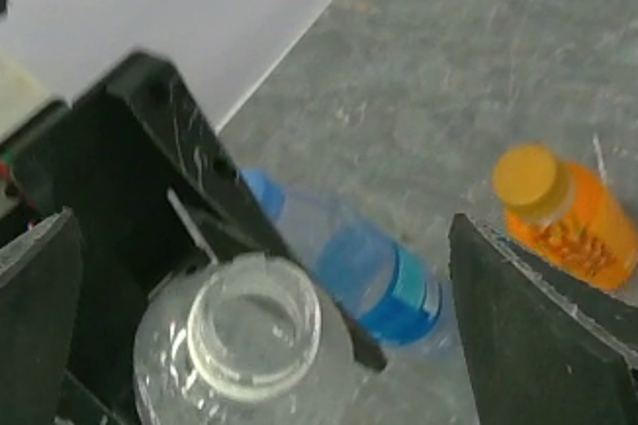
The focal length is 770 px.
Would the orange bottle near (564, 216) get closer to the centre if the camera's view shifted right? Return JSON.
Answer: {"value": "yes"}
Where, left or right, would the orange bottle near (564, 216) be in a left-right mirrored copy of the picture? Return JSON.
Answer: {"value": "left"}
